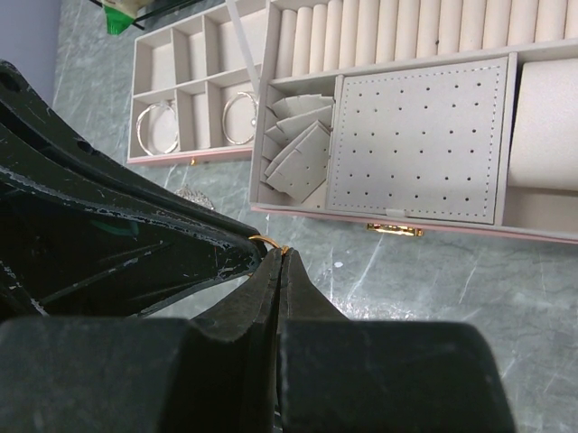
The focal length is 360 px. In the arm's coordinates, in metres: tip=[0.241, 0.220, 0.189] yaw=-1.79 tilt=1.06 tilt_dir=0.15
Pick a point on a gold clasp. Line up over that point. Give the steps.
Gold clasp: pixel (402, 230)
Going straight down, the gripper lands at: (407, 249)
Offset right in the picture ≈ 0.020 m
Offset up in the picture ≈ 0.014 m
Picture right, in the arm's axes = (cos(yaw), sin(yaw)) = (cos(-1.79), sin(-1.79)) = (-0.217, -0.976)
Picture up, in the arm's axes = (-sin(yaw), cos(yaw)) = (0.976, -0.217)
Move = offset right × picture right + offset up × picture up = 0.020 × (-0.217, -0.976) + 0.014 × (0.976, -0.217) = (0.009, -0.023) m
New position = tip + move = (0.241, 0.220) + (0.009, -0.023) = (0.250, 0.197) m
Distance to move = √(0.009² + (-0.023)²) = 0.025 m
Lined up already (within 0.02 m)? 0.025 ≥ 0.02, so no
